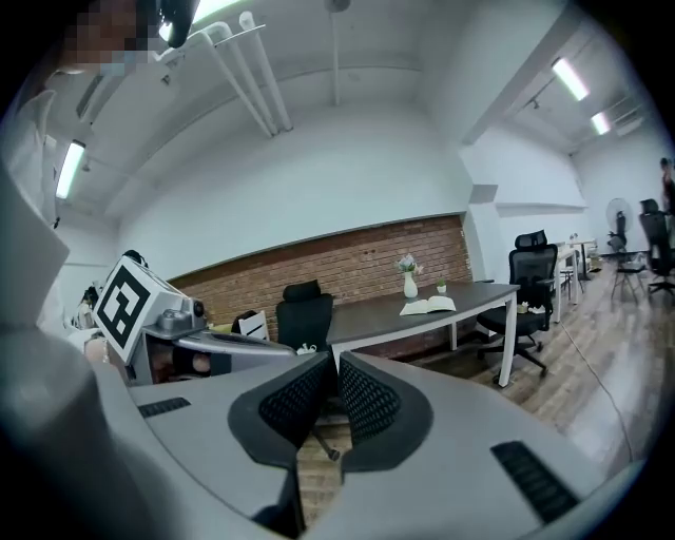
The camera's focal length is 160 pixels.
Question: Tell me the distance from the viewpoint to point [323, 339]. Answer in meters.
Answer: The z-distance from the camera to point [323, 339] is 1.11 m.

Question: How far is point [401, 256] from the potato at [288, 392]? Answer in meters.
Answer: I don't see the potato anywhere in the frame.

Question: Please estimate how far point [222, 288] lies from the brick wall at [347, 264]. Answer in meters.
Answer: The Euclidean distance from point [222, 288] to the brick wall at [347, 264] measures 1.39 m.

